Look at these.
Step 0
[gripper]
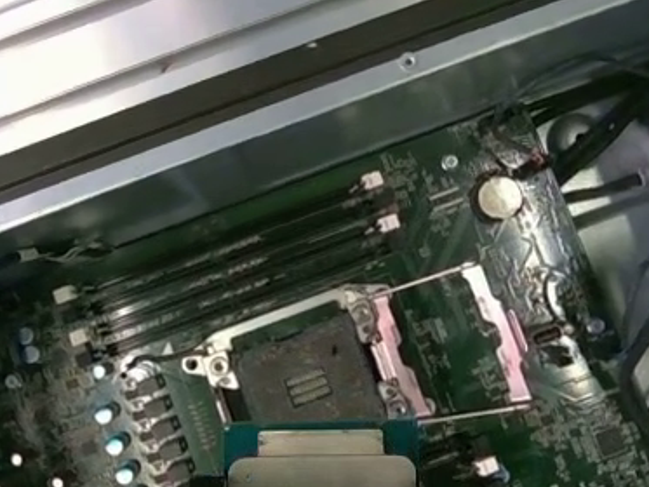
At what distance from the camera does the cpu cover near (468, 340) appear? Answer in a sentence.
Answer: The distance from the camera to the cpu cover near (468, 340) comes out to 324 millimeters.
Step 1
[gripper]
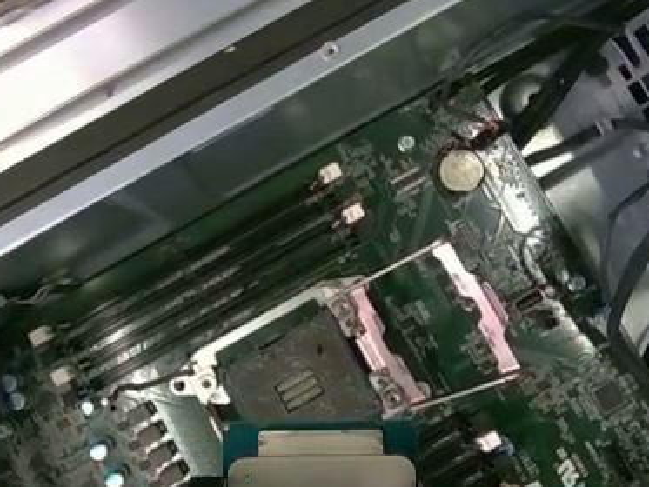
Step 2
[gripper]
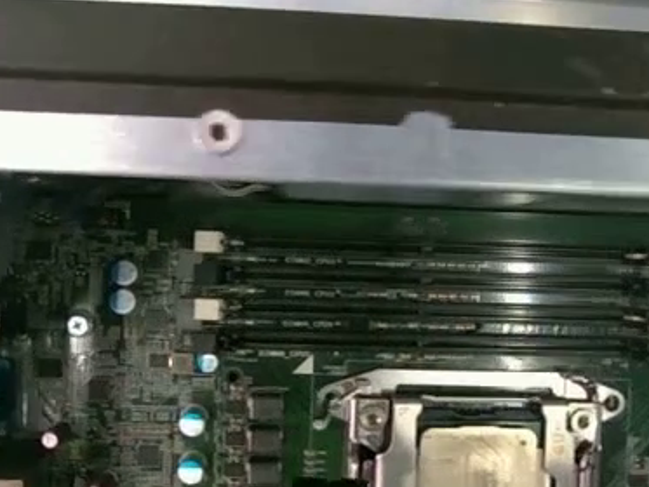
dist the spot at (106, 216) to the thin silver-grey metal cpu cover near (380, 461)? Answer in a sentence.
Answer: The 3D distance between the spot at (106, 216) and the thin silver-grey metal cpu cover near (380, 461) comes to 117 millimeters.
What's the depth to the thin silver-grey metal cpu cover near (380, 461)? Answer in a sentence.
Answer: The distance between the lens and the thin silver-grey metal cpu cover near (380, 461) is 221 millimeters.
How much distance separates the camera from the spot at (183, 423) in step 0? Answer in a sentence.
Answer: From where the picture was taken, the spot at (183, 423) in step 0 is about 315 millimeters away.
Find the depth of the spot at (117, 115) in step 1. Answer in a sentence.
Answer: The distance from the camera to the spot at (117, 115) in step 1 comes out to 171 millimeters.
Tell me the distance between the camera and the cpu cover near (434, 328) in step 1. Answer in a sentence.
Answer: The distance from the camera to the cpu cover near (434, 328) in step 1 is 320 millimeters.
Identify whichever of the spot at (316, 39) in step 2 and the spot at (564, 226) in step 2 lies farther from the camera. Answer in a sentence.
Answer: Of the pair the spot at (316, 39) in step 2 and the spot at (564, 226) in step 2, the one farther out is the spot at (564, 226) in step 2.
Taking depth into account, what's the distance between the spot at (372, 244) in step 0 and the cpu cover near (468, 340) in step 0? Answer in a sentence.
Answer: Measured point to point, the spot at (372, 244) in step 0 and the cpu cover near (468, 340) in step 0 are 62 millimeters apart.
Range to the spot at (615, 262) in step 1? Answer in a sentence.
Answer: The z-distance from the camera to the spot at (615, 262) in step 1 is 339 millimeters.
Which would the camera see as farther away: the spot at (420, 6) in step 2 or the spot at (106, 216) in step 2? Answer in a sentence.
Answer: Measured from the camera, the farther of the spot at (420, 6) in step 2 and the spot at (106, 216) in step 2 is the spot at (420, 6) in step 2.
